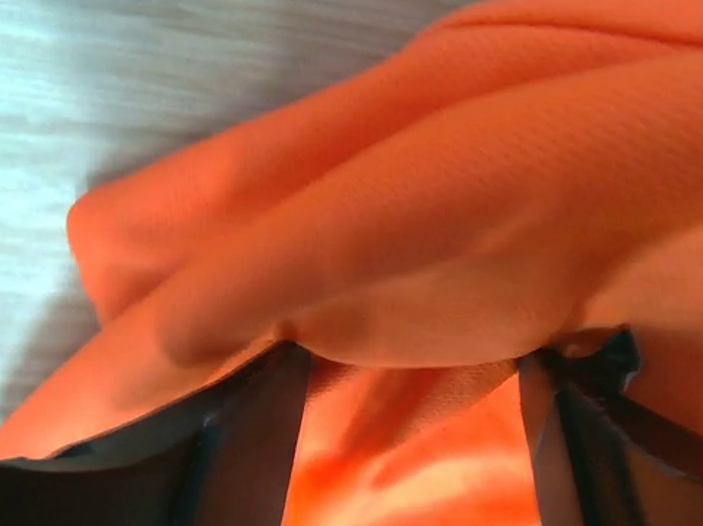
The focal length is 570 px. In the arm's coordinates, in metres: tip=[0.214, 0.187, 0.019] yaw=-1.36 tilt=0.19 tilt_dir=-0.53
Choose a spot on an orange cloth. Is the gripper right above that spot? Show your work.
Orange cloth: at (648, 154)
Where the gripper would land: (410, 354)
Error right in the image ≈ 0.036 m
Error up in the image ≈ 0.069 m
Image right, in the arm's axes = (cos(yaw), sin(yaw)) = (cos(-1.36), sin(-1.36)) = (0.209, -0.978)
Image up, in the arm's axes = (-sin(yaw), cos(yaw)) = (0.978, 0.209)
Move = error right · image right + error up · image up = 0.036 · (0.209, -0.978) + 0.069 · (0.978, 0.209) = (0.075, -0.021) m
Target = tip + move = (0.214, 0.187) + (0.075, -0.021) = (0.289, 0.166) m
Length of the move = √(0.075² + (-0.021)²) = 0.078 m
Lined up (within 0.02 m)? 0.078 ≥ 0.02, so no
